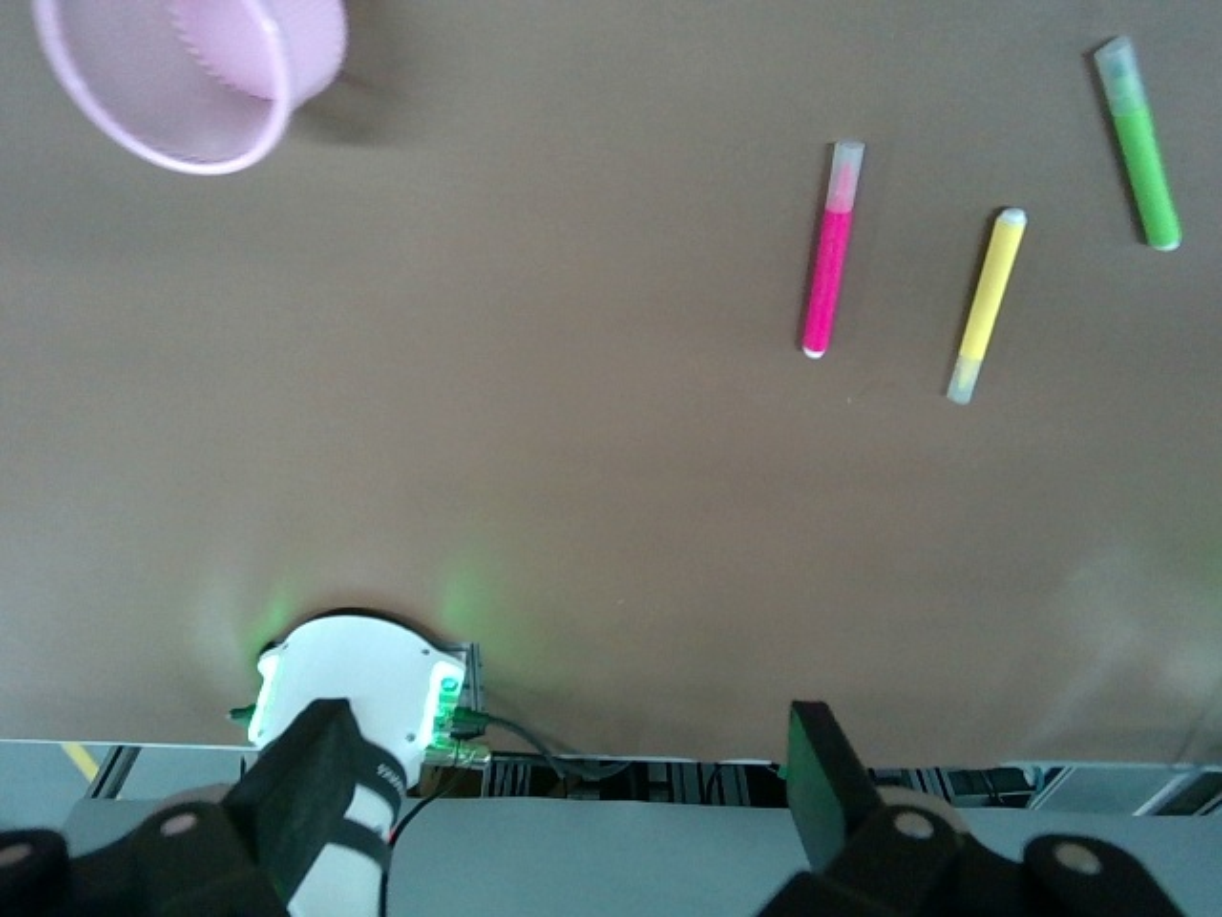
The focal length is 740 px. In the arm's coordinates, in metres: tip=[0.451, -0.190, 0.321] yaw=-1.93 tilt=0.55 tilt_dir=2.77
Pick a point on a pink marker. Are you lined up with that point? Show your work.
Pink marker: at (846, 161)
Spot straight below the gripper: (598, 232)
Offset right in the image: about 0.138 m
Offset up in the image: about 0.039 m
Image right, in the arm's axes = (cos(yaw), sin(yaw)) = (cos(-1.93), sin(-1.93)) = (-0.352, -0.936)
Image up, in the arm's axes = (-sin(yaw), cos(yaw)) = (0.936, -0.352)
Move = offset right * image right + offset up * image up = 0.138 * (-0.352, -0.936) + 0.039 * (0.936, -0.352) = (-0.012, -0.143) m
Target = tip + move = (0.451, -0.190) + (-0.012, -0.143) = (0.439, -0.333) m
Distance to move = sqrt((-0.012)^2 + (-0.143)^2) = 0.144 m
Lined up (within 0.02 m)? 0.144 >= 0.02, so no
